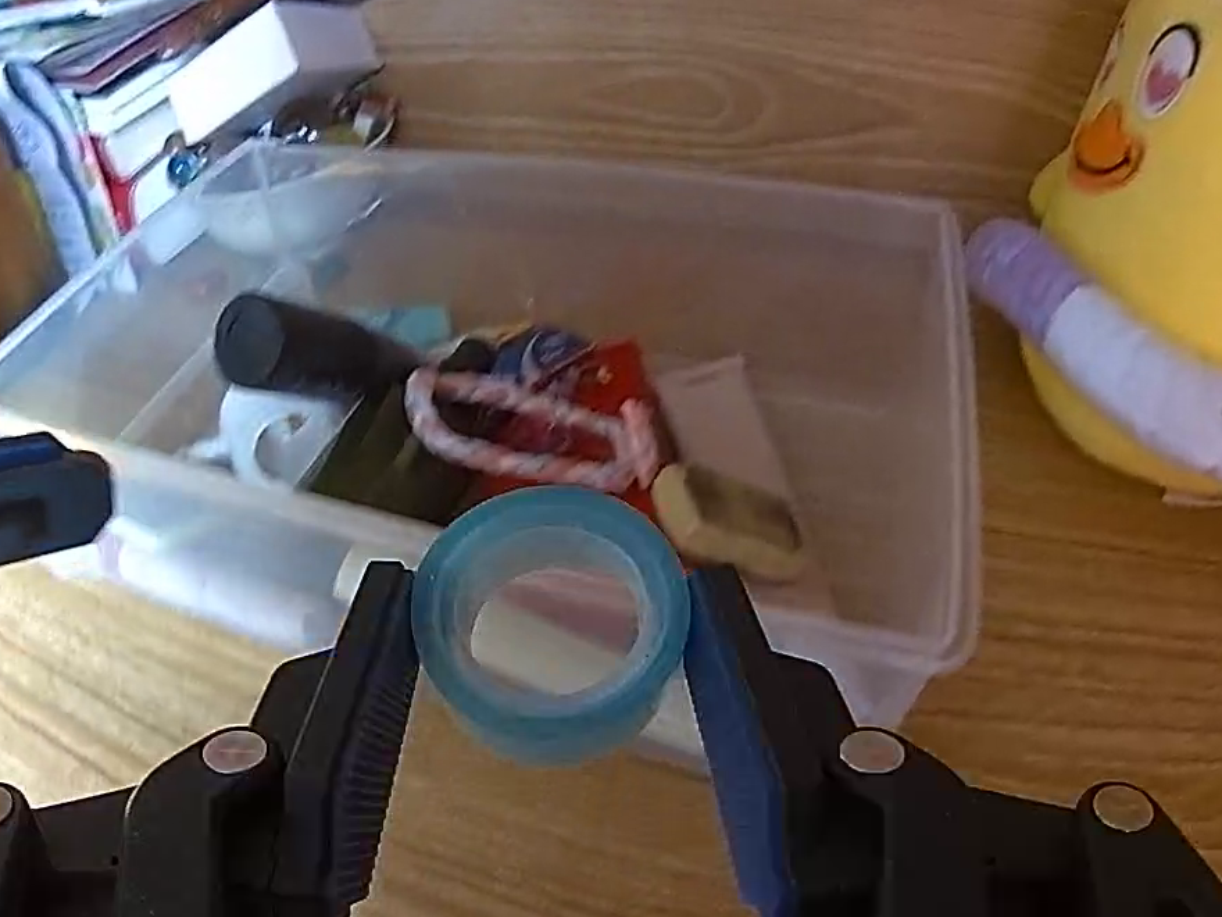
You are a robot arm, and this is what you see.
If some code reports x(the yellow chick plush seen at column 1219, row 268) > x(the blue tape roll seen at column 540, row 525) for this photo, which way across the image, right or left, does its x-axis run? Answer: Right
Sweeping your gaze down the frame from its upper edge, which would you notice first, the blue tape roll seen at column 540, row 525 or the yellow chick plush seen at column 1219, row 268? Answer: The yellow chick plush
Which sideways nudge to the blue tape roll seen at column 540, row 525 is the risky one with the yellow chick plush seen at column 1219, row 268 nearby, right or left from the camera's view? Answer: Right
